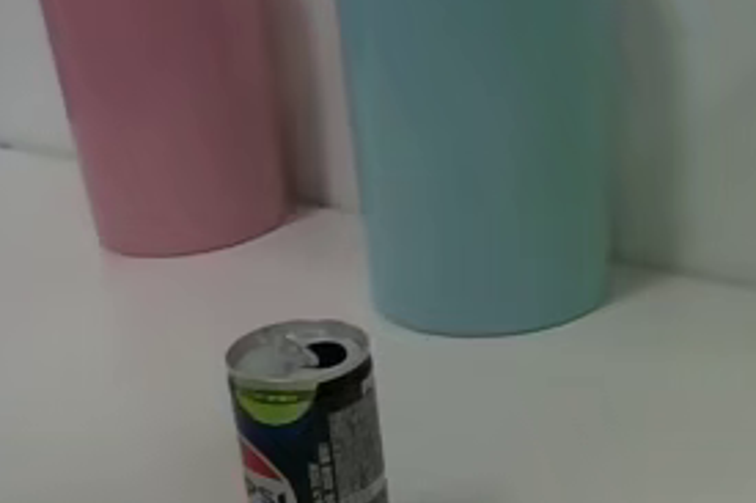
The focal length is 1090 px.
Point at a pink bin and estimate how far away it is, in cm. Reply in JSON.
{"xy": [166, 75], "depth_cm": 74.5}
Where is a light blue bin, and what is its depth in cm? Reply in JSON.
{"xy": [476, 81], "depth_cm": 56.4}
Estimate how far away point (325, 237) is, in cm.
81.6
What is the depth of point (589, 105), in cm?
59.4
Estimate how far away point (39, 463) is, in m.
0.54
